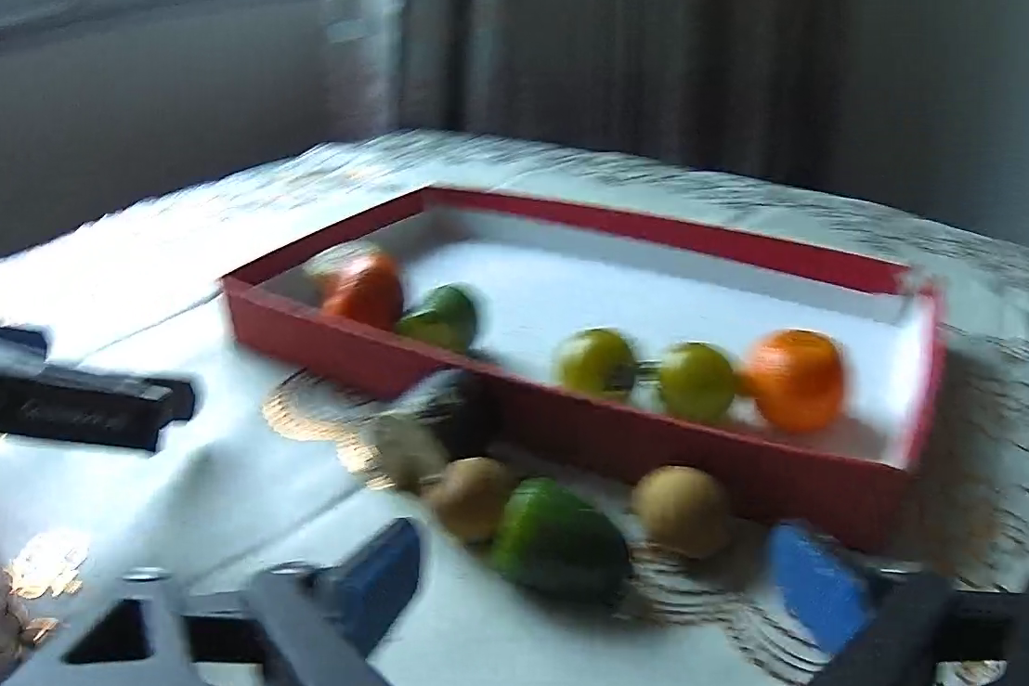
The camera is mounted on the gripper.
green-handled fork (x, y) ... Not in this picture
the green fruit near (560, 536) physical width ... 4.0 centimetres
